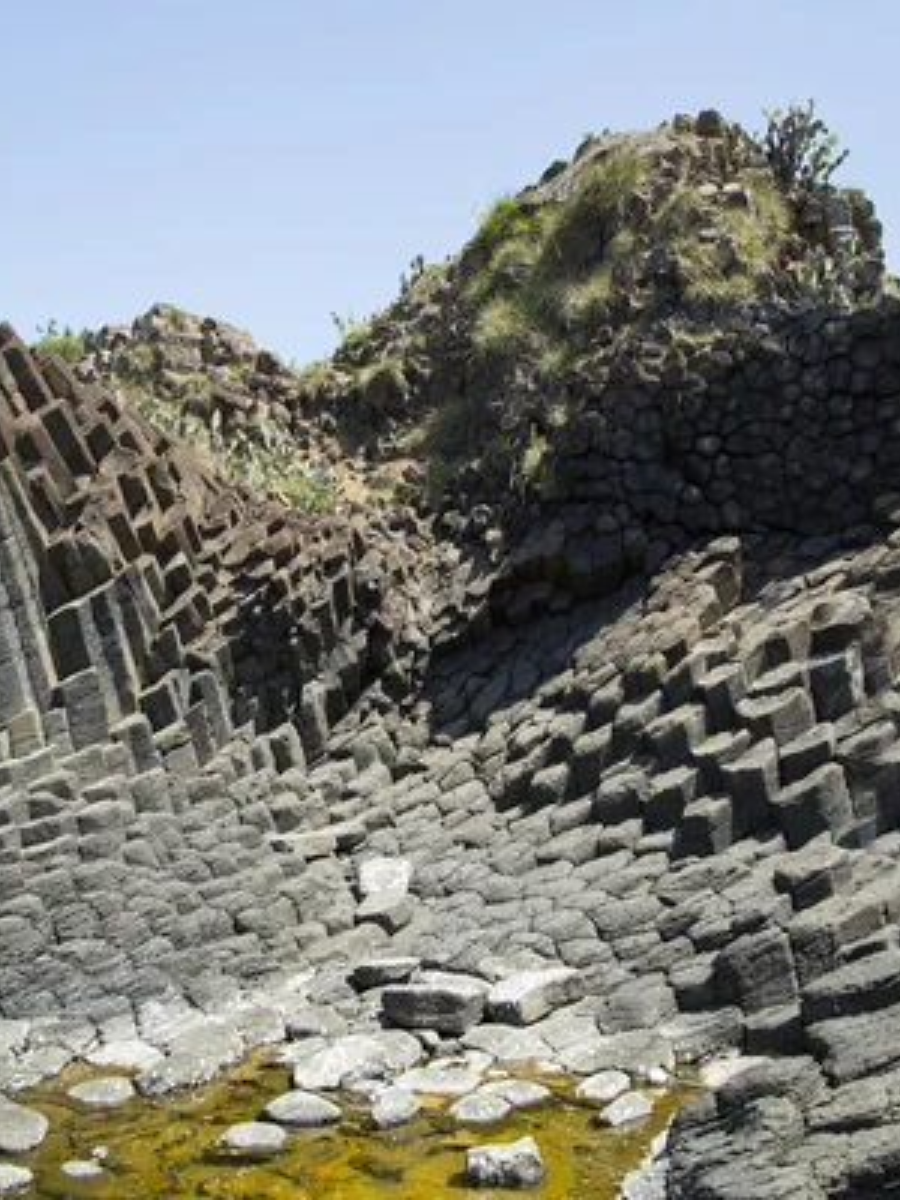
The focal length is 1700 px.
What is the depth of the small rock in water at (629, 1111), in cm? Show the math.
Opposite edges: (598, 1122), (653, 1097)
True size ≈ 40.2 cm
Apparent size = sqrt((653 - 598)^2 + (1122 - 1097)^2) = 60 px
Distance from the camera = focal length * true size / apparent size = 1700 * 40.2 / 60 = 1139.0 cm
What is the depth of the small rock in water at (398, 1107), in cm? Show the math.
Opposite edges: (369, 1107), (421, 1107)
True size ≈ 35.9 cm
Apparent size = 421 - 369 = 52 px
Distance from the camera = focal length * true size / apparent size = 1700 * 35.9 / 52 = 1173.7 cm
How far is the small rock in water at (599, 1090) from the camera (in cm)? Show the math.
Opposite edges: (577, 1099), (628, 1075)
True size ≈ 39.5 cm
Apparent size = sqrt((628 - 577)^2 + (1099 - 1075)^2) = 56 px
Distance from the camera = focal length * true size / apparent size = 1700 * 39.5 / 56 = 1199.1 cm
